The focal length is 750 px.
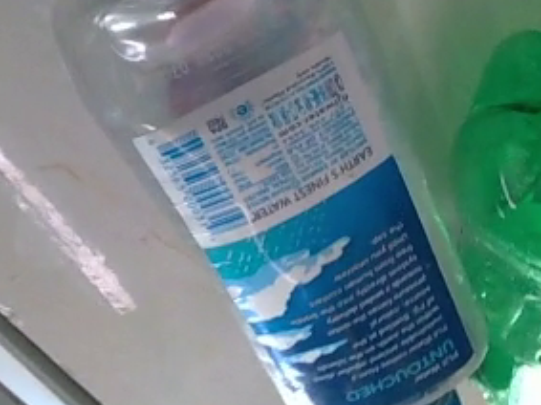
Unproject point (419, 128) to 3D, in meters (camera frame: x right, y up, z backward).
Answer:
(0.040, 0.020, -0.207)

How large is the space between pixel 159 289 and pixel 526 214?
3.98 inches

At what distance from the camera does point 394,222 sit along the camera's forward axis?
0.149m

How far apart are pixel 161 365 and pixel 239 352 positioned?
0.080 ft

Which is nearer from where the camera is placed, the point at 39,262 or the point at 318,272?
the point at 318,272

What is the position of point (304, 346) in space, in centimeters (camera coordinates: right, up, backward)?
(0.7, -3.0, -16.0)

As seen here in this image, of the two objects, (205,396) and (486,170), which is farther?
(205,396)

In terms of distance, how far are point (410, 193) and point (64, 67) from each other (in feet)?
0.271

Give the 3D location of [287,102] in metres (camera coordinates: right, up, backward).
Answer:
(0.003, 0.017, -0.130)

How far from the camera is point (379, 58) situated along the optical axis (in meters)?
0.192

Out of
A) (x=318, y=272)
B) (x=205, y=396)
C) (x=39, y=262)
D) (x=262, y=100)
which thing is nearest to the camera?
(x=262, y=100)

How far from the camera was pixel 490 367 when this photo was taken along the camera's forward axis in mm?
206

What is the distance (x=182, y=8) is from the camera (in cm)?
12.5

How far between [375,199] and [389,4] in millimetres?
62

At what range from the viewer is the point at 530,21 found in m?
0.199

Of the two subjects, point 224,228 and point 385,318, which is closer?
point 224,228

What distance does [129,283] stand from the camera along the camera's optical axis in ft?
0.682

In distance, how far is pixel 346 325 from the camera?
0.158 metres

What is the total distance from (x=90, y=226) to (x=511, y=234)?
102mm

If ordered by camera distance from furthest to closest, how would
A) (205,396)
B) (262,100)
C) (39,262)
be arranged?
1. (205,396)
2. (39,262)
3. (262,100)

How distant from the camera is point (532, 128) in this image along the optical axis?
158 mm

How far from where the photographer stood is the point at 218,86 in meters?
0.127

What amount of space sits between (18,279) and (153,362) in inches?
2.02
